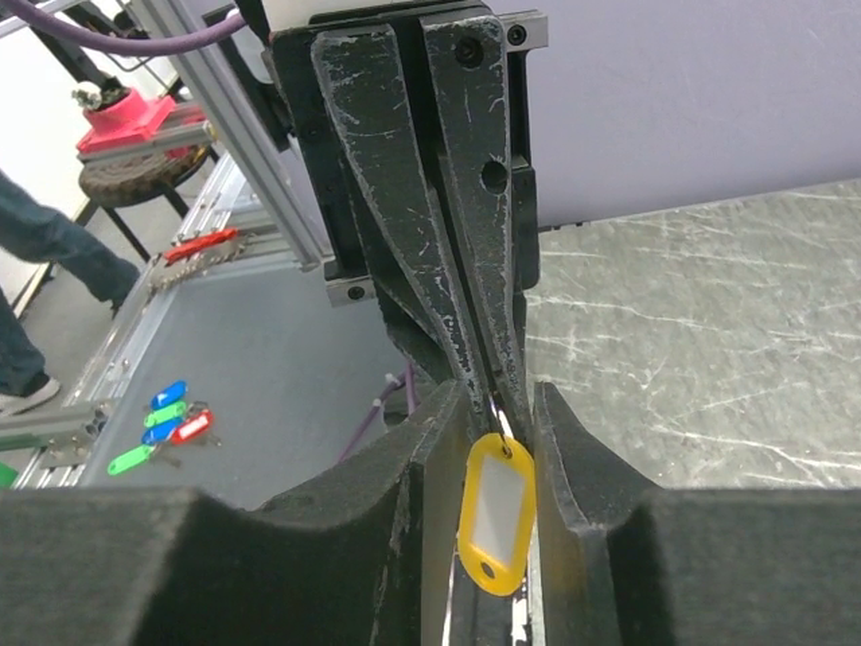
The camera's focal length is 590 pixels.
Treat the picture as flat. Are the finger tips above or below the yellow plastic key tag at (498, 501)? Above.
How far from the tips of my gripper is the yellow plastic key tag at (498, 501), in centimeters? 2.9cm.
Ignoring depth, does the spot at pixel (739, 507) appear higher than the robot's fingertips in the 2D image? No.
